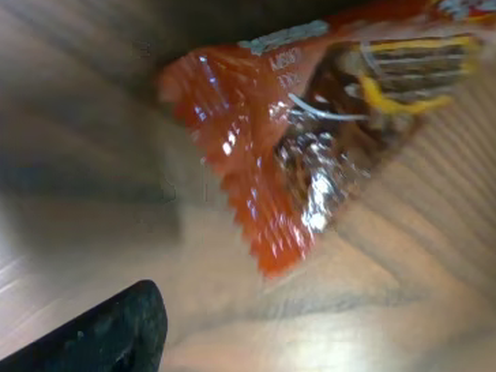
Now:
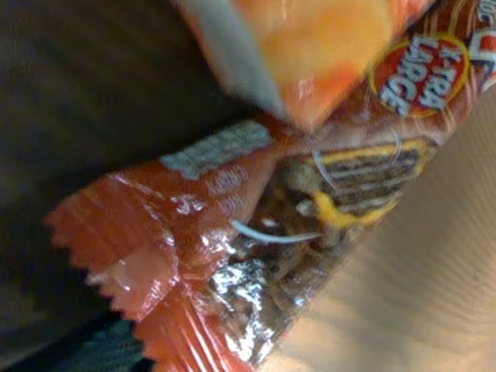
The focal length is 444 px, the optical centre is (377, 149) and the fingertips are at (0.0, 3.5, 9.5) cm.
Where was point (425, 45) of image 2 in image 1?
out of view
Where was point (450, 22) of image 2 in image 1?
out of view
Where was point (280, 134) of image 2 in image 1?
[337, 28]
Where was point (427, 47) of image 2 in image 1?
out of view
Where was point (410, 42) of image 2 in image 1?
out of view
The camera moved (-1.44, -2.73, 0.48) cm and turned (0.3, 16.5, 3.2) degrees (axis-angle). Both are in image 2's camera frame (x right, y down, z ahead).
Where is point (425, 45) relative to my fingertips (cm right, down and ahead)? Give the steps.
In image 1: out of view, so can't triangulate
Estimated depth ≈ 11.4 cm
Right of the camera = (x - centre x) * depth / focal length = (425 - 377) * 11.4 / 444 = 1.2 cm
Down from the camera = (y - centre y) * depth / focal length = (45 - 149) * 11.4 / 444 = -2.7 cm
Offset = (right, down, depth) - fingertips = (1.2, -2.7, 11.4) - (0.0, 3.5, 9.5) = (1.2, -6.2, 1.9) cm
If I closed now, would that point be between the fingertips? no
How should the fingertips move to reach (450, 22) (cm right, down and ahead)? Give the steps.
In image 1: out of view, so can't triangulate
Estimated depth ≈ 11.8 cm
Right of the camera = (x - centre x) * depth / focal length = (450 - 377) * 11.8 / 444 = 1.9 cm
Down from the camera = (y - centre y) * depth / focal length = (22 - 149) * 11.8 / 444 = -3.4 cm
Offset = (right, down, depth) - fingertips = (1.9, -3.4, 11.8) - (0.0, 3.5, 9.5) = (1.9, -6.9, 2.3) cm
If I closed now, would that point be between the fingertips? no
